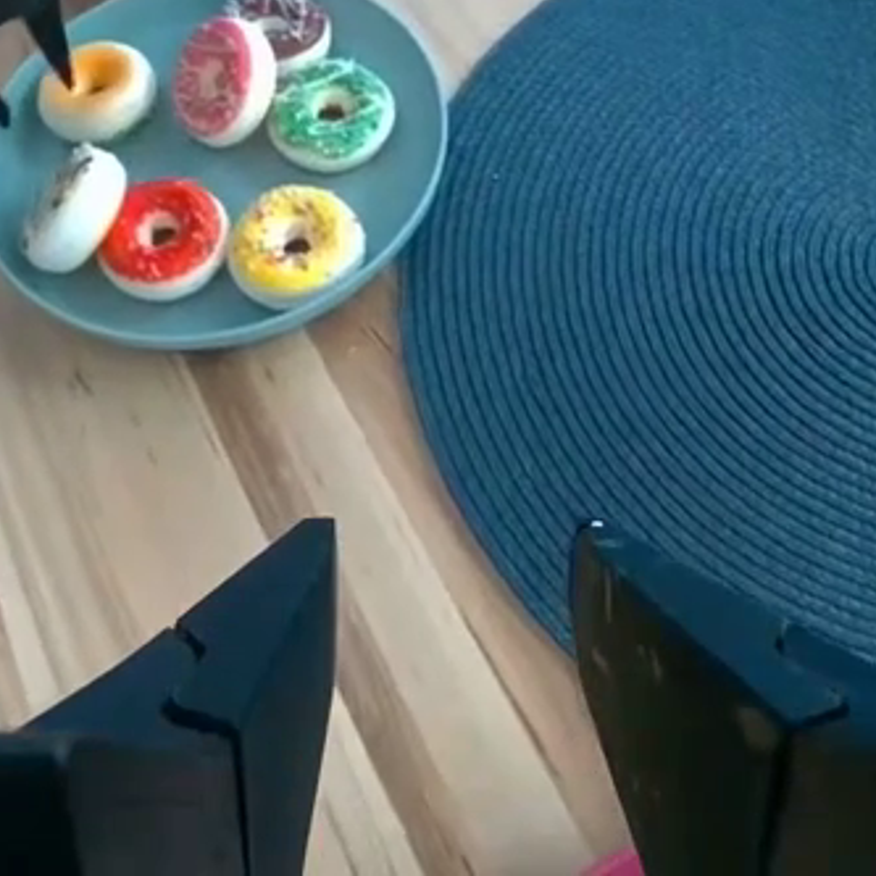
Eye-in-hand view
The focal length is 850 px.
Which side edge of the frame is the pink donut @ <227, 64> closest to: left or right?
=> Left
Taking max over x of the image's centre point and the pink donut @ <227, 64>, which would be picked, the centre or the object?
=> The centre
